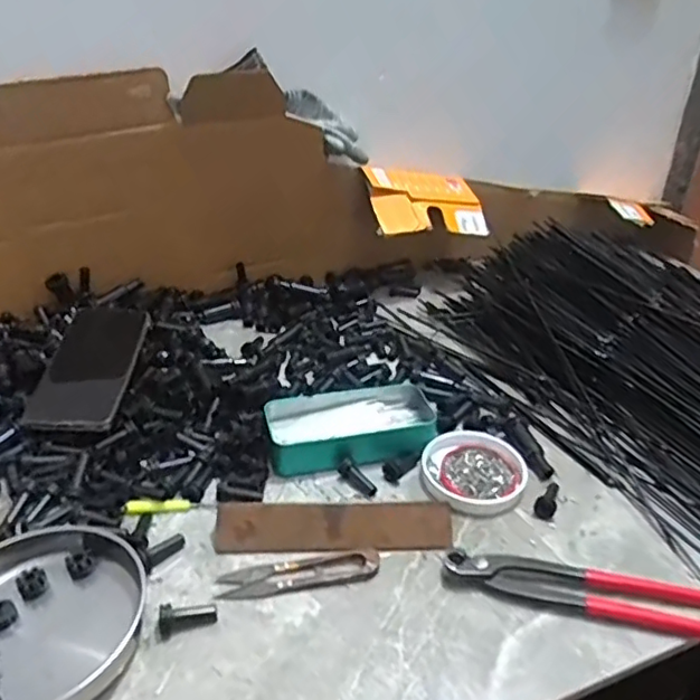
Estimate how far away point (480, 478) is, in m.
0.558
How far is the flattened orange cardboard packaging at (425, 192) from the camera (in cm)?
84.7
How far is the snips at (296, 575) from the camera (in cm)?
46.9
